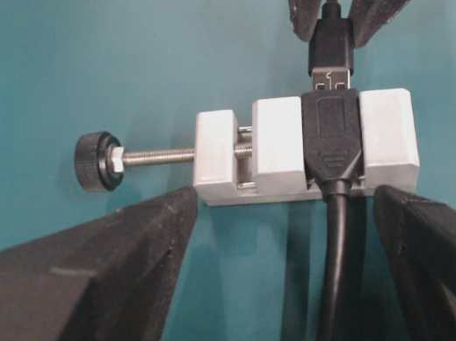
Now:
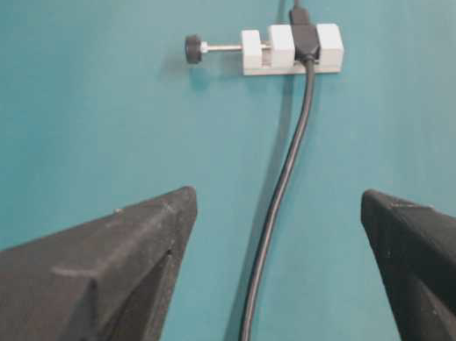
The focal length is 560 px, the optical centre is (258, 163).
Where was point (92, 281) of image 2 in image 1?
on the gripper
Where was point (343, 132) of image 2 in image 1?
out of view
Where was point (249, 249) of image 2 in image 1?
out of view
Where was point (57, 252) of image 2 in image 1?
on the gripper
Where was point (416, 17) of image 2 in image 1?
out of view
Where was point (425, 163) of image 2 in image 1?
out of view
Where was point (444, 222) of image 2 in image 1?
on the gripper
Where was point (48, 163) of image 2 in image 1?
out of view
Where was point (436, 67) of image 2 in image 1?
out of view
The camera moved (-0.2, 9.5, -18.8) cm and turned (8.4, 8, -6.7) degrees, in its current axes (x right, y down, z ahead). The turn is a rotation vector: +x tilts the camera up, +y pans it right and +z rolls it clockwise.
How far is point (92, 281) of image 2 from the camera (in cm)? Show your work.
Same point in image 1: it moves with the camera, so can't triangulate
Depth ≈ 9.5 cm
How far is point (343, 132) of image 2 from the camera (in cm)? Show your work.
Same point in image 1: out of view, so can't triangulate
Depth ≈ 33.1 cm
